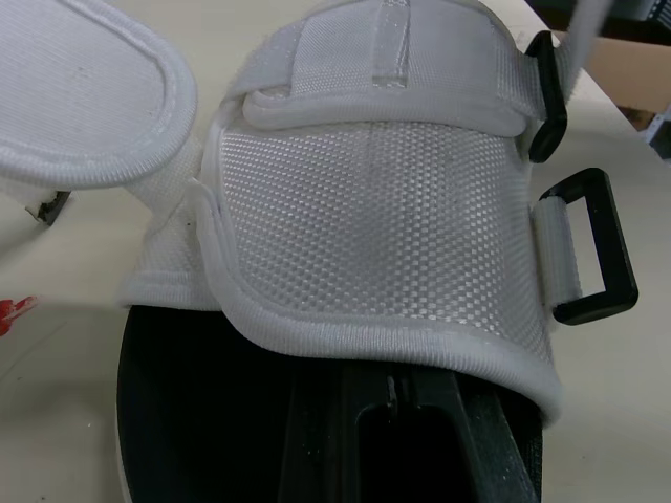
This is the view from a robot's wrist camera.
So how far is the point at 367,210 from the spot at 120,432? (Unit: m) Number only.
=> 0.074
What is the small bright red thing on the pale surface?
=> A red mark or smear
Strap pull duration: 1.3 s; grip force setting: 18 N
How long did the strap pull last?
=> The strap pull lasted 1.3 s.
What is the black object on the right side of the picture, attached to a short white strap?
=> It is a black rectangular buckle or strap loop.
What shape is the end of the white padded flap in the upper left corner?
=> Rounded
Do you think the spot at 58,230 or the spot at 241,204 is closer to the camera?
=> spot at 241,204
Range to the spot at 216,126? (Unit: m) Number only.
=> 0.094
Tell me the distance from the viewpoint to the spot at 420,112. (Unit: m) Number only.
=> 0.086
